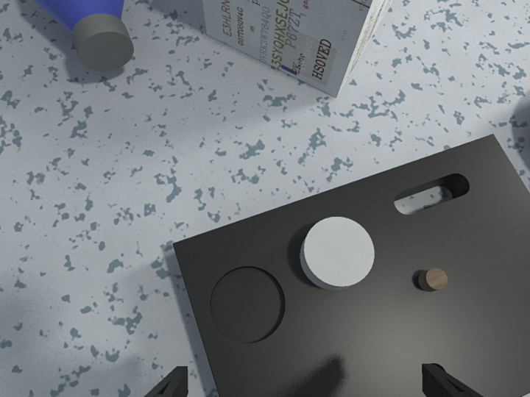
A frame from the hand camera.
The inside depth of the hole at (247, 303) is 0.5 centimeters.
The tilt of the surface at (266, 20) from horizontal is 90 degrees.
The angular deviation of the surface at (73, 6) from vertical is 55 degrees.
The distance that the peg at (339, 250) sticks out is 1.5 centimeters.
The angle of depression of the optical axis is 70 degrees.
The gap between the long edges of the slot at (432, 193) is 1.3 centimeters.
